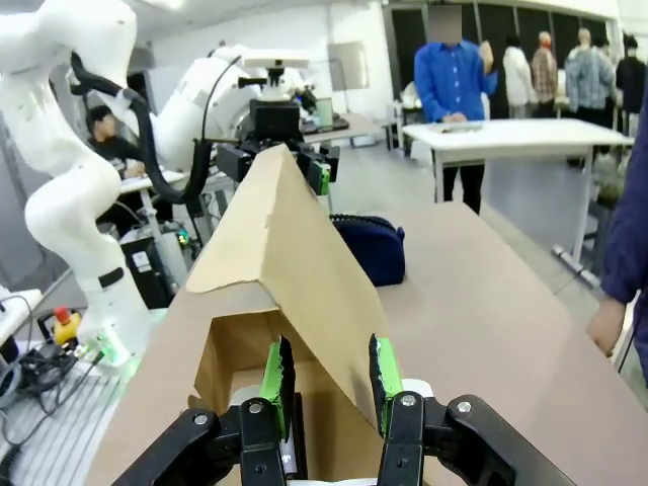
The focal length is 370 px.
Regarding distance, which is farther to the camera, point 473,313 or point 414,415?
point 473,313

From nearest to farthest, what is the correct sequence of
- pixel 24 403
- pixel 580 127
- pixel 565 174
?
pixel 24 403
pixel 580 127
pixel 565 174

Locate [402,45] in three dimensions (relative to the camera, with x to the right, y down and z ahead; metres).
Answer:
(1.211, -3.204, 5.037)

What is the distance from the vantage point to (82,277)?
1.893ft

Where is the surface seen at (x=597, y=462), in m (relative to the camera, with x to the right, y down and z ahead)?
(0.248, 0.191, 0.226)

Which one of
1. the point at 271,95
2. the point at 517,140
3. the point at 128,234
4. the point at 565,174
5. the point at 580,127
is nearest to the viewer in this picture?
the point at 271,95

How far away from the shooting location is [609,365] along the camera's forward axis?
0.321 m

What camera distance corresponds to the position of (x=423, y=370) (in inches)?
15.31

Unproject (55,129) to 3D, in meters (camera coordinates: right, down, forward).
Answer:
(-0.521, -0.236, 0.550)

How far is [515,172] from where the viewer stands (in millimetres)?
3697

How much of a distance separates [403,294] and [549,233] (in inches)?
93.69

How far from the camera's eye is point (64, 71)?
2803 millimetres

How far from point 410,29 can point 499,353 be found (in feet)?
19.358

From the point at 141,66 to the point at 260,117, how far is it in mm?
5647

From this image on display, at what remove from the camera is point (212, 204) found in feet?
7.232

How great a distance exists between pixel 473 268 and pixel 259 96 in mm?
410

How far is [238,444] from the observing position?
0.315ft

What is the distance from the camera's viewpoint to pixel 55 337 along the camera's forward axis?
70.1 cm

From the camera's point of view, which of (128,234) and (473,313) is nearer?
(473,313)

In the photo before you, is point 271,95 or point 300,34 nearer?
point 271,95

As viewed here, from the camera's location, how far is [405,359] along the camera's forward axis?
409 mm

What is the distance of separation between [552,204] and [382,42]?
12.207ft

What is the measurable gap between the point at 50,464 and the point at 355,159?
4.710m
